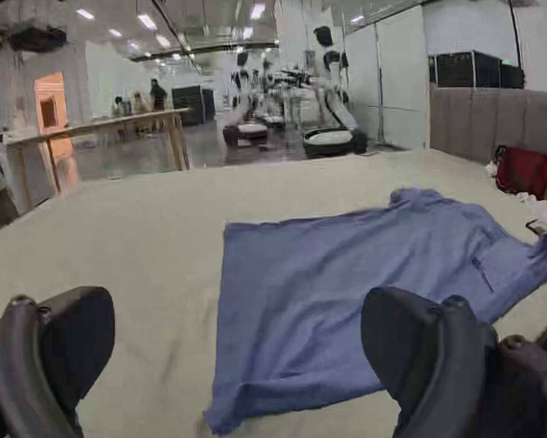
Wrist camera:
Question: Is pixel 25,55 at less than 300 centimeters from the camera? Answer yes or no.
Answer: no

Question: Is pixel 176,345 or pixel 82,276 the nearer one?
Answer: pixel 176,345

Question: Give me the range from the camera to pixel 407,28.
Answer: about 221 centimeters

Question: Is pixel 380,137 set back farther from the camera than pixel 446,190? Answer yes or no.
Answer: yes

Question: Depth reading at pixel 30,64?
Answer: about 395 centimeters

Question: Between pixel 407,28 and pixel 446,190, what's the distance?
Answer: about 275 centimeters

